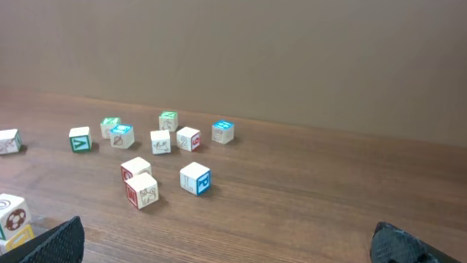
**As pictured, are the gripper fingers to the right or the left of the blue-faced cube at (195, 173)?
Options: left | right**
right

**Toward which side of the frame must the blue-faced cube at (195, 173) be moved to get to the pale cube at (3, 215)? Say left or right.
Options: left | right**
left

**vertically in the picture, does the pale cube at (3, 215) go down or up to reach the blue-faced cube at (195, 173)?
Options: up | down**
up

